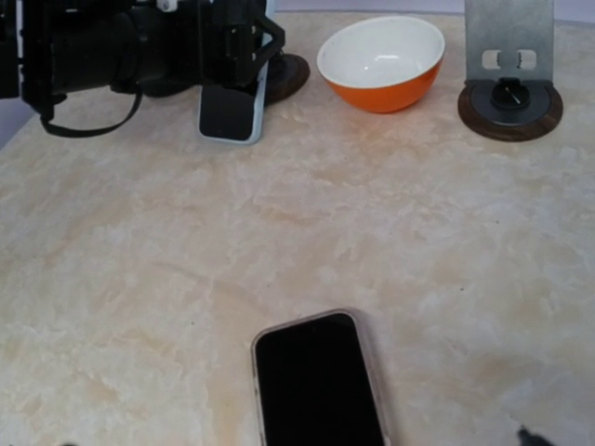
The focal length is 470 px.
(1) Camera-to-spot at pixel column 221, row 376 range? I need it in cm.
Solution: around 31.7 centimeters
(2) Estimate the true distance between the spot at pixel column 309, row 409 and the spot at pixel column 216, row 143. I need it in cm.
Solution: around 29.6 centimeters
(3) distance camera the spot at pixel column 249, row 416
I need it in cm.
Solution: around 29.4 centimeters
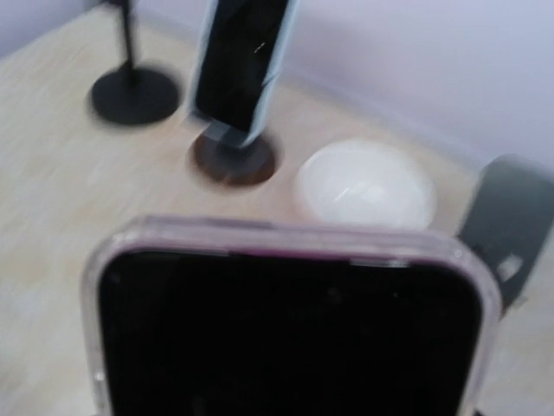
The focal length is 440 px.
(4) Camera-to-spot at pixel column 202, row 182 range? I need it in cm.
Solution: around 43.3 centimeters
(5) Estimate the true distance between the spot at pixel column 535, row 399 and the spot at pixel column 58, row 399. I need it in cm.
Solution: around 37.7 centimeters
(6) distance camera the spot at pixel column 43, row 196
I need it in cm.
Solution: around 40.4 centimeters
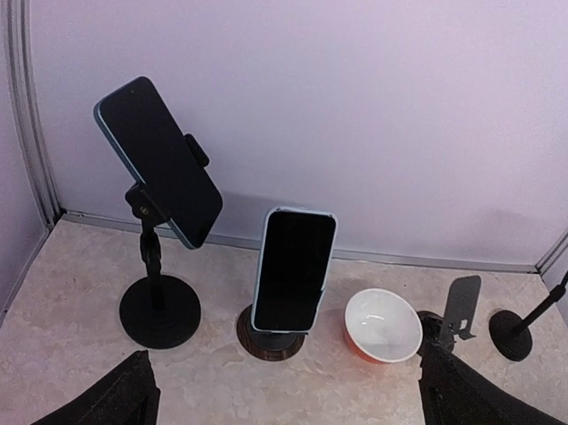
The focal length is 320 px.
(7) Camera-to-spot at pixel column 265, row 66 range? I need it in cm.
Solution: around 36.7 centimeters
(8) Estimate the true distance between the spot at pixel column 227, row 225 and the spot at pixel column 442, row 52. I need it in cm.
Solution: around 43.2 centimeters
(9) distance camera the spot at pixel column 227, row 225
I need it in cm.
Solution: around 53.6 centimeters
